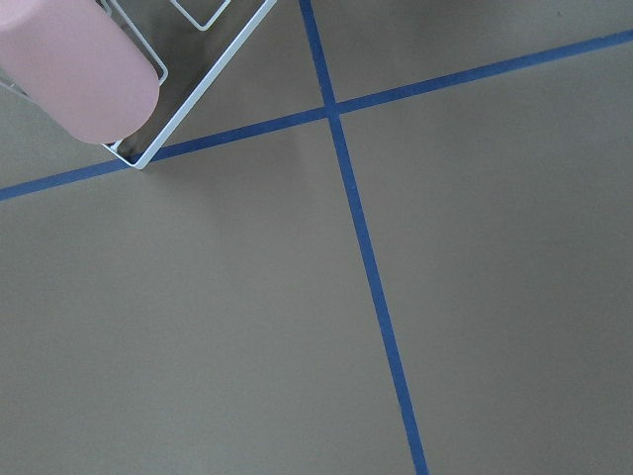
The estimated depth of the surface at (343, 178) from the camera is 38.6 centimeters.
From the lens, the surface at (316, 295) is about 38.2 centimeters away.
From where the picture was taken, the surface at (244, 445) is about 37.9 centimeters away.
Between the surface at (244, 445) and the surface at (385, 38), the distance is 36.0 centimeters.
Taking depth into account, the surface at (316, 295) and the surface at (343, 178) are 10.0 centimeters apart.
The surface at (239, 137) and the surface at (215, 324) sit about 15.9 centimeters from each other.
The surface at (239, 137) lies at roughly 39.1 centimeters from the camera.
